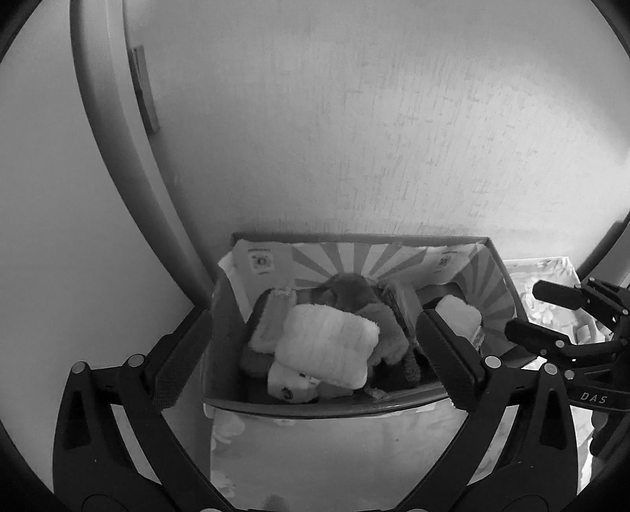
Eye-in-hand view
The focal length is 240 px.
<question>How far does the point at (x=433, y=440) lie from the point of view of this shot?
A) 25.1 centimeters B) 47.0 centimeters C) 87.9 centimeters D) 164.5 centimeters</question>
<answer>A</answer>
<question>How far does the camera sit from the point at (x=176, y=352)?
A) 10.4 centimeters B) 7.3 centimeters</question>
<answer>B</answer>
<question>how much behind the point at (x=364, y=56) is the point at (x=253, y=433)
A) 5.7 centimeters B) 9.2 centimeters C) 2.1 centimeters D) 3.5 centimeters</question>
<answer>B</answer>
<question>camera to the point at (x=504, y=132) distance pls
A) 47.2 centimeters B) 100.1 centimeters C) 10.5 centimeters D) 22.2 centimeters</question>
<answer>D</answer>
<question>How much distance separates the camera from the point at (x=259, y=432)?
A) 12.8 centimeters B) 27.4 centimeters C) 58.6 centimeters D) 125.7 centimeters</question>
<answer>B</answer>
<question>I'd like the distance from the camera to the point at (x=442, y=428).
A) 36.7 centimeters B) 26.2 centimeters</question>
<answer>B</answer>
